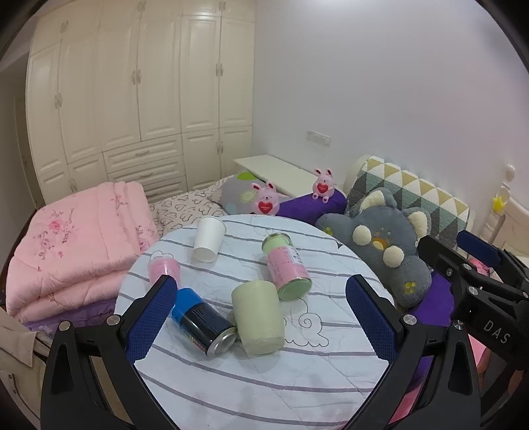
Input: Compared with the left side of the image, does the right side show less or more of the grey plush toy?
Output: more
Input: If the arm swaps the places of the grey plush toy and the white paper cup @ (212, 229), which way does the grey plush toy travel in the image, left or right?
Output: left
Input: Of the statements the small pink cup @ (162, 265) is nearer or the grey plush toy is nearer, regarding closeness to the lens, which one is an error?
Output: the grey plush toy is nearer
